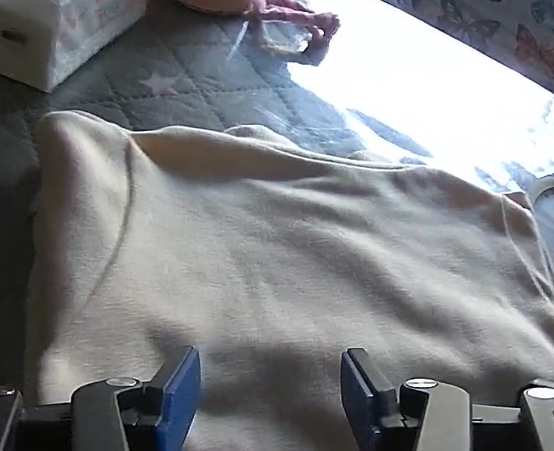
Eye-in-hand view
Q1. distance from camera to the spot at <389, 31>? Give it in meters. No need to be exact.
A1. 0.52 meters

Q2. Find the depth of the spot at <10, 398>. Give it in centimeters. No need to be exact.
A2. 9 centimeters

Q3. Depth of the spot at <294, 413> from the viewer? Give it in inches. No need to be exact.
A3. 7 inches

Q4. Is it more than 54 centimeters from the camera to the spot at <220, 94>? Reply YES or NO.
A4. NO

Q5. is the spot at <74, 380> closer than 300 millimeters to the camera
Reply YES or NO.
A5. YES

